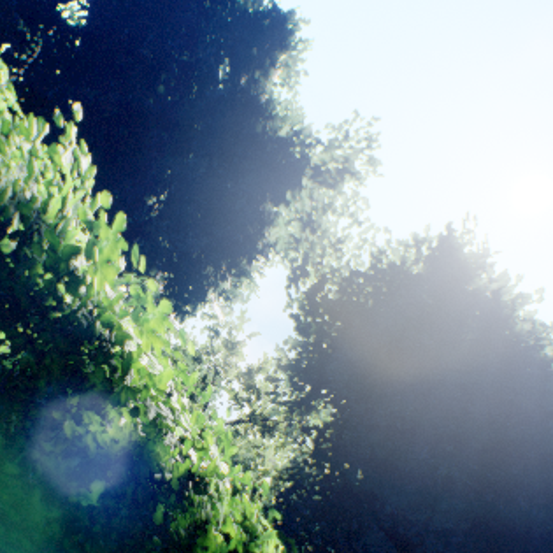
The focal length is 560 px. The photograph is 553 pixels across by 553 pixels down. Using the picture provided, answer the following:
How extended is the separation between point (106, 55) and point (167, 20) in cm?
485

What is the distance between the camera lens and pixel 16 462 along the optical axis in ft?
5.84

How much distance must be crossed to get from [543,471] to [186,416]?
63.8 feet

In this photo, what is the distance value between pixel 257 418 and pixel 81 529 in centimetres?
5725

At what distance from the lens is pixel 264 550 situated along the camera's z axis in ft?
9.78

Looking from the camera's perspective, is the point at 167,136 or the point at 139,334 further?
the point at 167,136

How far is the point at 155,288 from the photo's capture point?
2268 millimetres

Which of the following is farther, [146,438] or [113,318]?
[146,438]

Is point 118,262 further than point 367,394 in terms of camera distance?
No

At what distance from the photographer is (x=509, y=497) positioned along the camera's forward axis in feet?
61.7

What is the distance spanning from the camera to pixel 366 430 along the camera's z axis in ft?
64.4

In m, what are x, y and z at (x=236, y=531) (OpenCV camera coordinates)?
(-0.19, 1.26, 2.61)

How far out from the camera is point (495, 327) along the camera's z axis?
69.7 ft

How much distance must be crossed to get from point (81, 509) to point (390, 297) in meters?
22.7

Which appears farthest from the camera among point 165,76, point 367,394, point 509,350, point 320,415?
point 165,76

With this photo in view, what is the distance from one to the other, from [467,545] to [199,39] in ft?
94.7

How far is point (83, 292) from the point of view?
196 centimetres

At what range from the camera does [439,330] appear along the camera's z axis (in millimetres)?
22514

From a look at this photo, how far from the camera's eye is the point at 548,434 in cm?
2042

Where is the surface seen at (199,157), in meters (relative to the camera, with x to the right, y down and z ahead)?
(-5.12, -7.23, 37.23)

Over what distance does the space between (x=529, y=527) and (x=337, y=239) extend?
13.1 metres

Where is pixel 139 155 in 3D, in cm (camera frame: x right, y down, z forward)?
(-940, -789, 3901)

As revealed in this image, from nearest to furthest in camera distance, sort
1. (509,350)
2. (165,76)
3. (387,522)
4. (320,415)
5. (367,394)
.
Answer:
1. (367,394)
2. (509,350)
3. (387,522)
4. (320,415)
5. (165,76)
